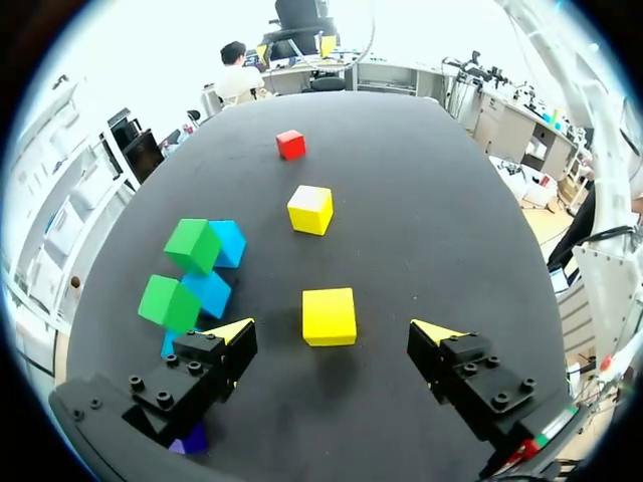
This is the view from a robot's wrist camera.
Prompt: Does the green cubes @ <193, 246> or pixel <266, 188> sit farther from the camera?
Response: Farther: pixel <266, 188>

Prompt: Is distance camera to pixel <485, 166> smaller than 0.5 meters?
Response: Yes.

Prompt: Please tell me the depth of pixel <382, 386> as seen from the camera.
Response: That's 0.115 meters.

